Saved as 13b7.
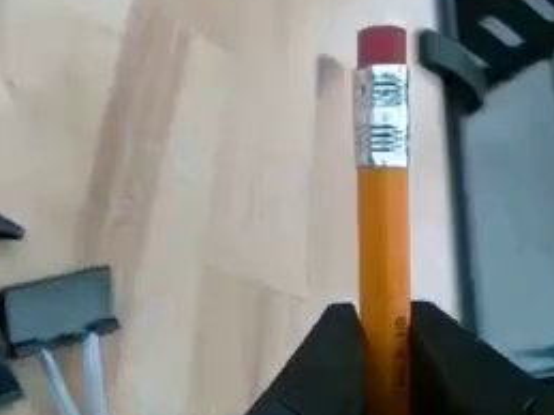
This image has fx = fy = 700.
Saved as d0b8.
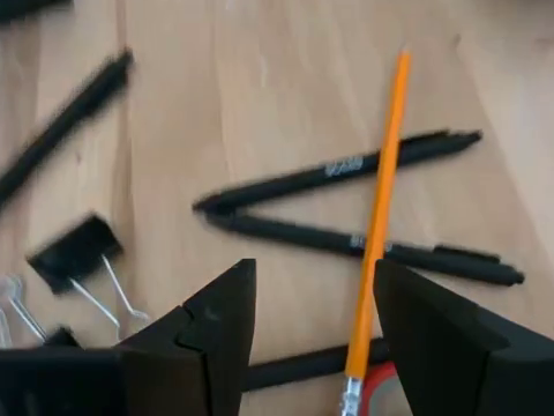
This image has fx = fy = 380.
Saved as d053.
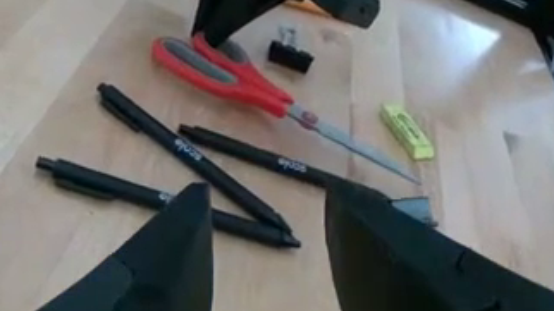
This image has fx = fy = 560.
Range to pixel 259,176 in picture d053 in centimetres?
34.2 centimetres
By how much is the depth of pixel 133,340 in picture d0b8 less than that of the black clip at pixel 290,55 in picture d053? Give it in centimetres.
36.8 centimetres
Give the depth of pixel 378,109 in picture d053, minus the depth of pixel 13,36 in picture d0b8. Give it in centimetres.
23.8 centimetres
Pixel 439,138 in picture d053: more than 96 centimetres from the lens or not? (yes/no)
No
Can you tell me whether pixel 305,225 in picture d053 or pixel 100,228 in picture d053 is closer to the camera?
Pixel 100,228 in picture d053
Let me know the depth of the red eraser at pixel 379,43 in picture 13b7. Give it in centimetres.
9.3 centimetres
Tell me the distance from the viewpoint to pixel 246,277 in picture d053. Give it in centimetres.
28.9 centimetres
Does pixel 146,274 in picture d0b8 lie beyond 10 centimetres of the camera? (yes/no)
Yes
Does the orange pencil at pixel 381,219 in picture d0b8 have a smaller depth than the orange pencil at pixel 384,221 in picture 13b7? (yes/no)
No
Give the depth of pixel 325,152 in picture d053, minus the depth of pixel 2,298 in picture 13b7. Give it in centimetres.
19.4 centimetres
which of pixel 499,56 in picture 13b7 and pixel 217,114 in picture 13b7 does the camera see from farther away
Pixel 499,56 in picture 13b7
